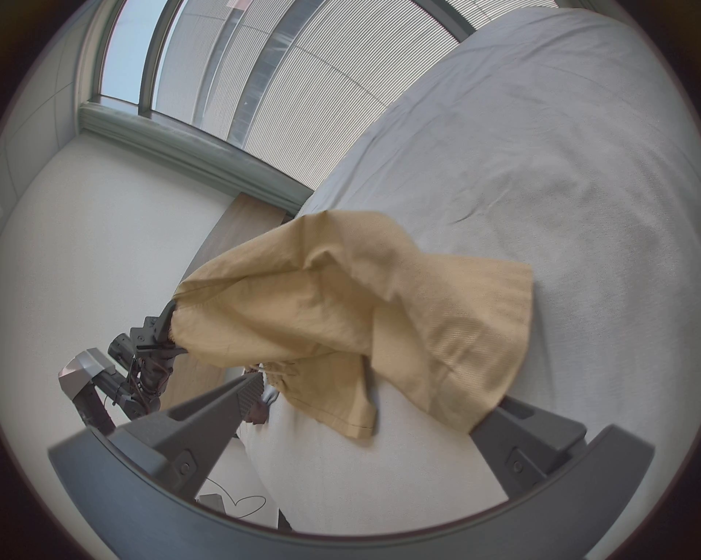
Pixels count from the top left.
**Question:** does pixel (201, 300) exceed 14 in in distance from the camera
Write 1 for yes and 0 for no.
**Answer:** 0

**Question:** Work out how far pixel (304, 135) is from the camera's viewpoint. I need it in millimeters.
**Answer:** About 1001 mm from the camera.

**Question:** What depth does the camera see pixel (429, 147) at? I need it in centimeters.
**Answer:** Maybe 28.1 cm.

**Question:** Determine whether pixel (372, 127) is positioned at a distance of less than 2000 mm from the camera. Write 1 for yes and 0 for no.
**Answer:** 1

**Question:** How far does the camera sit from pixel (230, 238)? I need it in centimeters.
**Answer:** 106.6 cm from the camera.

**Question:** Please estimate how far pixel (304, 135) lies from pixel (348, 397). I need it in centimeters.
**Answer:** About 135.2 cm apart.

